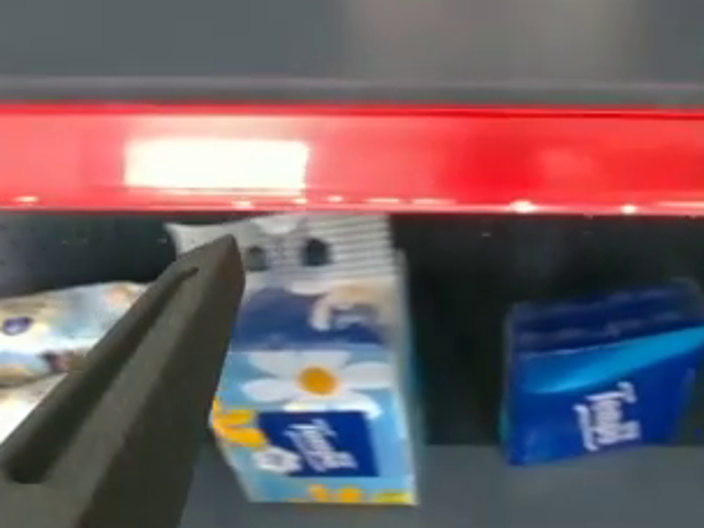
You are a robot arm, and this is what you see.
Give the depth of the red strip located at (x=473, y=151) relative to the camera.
Maybe 28.0 centimeters.
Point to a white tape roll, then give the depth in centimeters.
There isn't a white tape roll in this view.
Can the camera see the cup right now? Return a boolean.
False
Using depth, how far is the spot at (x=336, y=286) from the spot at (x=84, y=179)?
Estimated: 22.1 centimeters.
